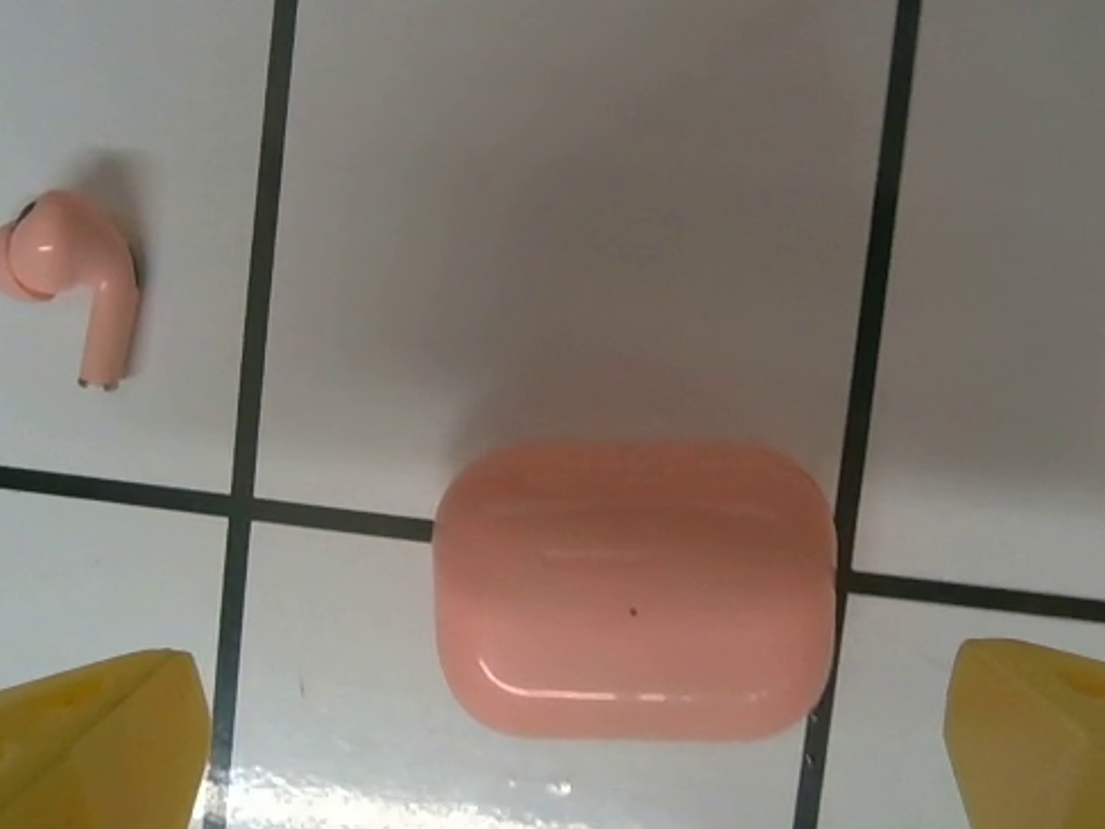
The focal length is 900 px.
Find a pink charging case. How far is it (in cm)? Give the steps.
Pixel: (635, 587)
Edge pixels: (435, 591), (834, 591)
Size in the image = 834 - 435 = 399 px
Physical size ≈ 5.8 cm
Depth = focal length * physical size / size in the image = 900 * 5.8 / 399 = 13.1 cm
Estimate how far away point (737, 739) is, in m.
0.130
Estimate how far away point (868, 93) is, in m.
0.141
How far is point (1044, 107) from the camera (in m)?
0.140
